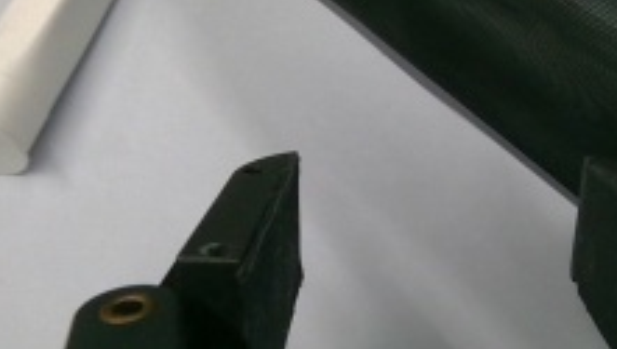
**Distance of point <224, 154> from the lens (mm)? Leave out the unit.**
178

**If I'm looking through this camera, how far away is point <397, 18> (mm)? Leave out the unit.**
161

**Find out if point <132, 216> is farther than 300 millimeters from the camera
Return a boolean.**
False

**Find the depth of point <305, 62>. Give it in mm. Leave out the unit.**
190

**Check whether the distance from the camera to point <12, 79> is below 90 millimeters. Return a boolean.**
False

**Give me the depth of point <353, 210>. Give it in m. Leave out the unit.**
0.160

